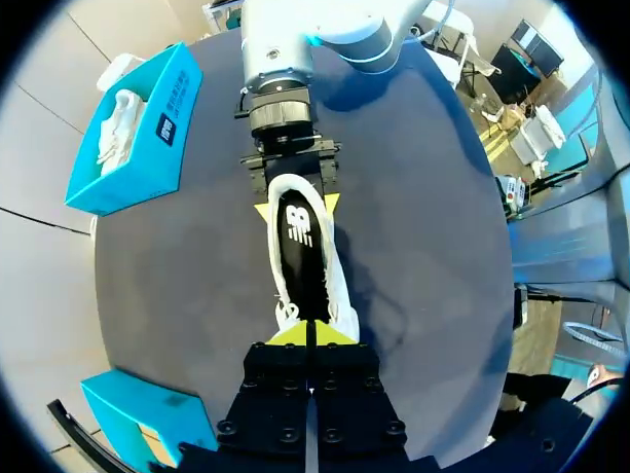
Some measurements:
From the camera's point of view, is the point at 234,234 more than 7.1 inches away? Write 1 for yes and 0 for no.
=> 1
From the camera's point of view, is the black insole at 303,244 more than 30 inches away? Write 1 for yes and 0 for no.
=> 0
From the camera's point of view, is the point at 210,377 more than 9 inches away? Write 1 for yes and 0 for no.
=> 1
